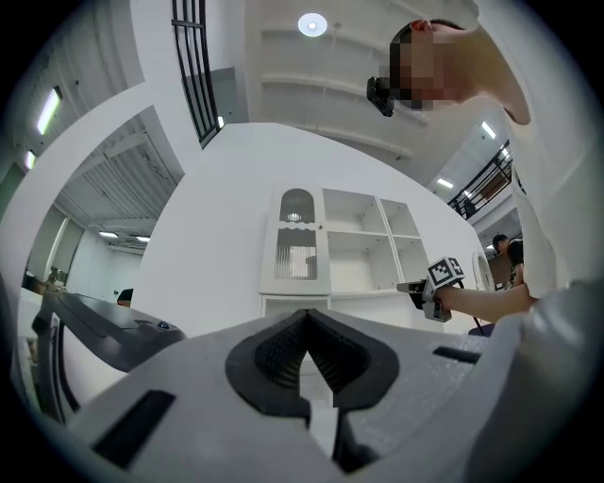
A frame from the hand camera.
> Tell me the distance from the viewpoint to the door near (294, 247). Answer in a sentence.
The distance between the lens and the door near (294, 247) is 65.0 cm.
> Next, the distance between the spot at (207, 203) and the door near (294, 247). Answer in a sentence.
From the spot at (207, 203) to the door near (294, 247) it is 90.1 cm.
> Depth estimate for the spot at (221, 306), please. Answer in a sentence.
The spot at (221, 306) sits 70.1 cm from the camera.
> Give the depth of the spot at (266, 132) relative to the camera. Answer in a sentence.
The depth of the spot at (266, 132) is 170.4 cm.
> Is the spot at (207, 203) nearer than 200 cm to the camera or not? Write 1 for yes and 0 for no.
1
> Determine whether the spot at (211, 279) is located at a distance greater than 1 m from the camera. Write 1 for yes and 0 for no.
0
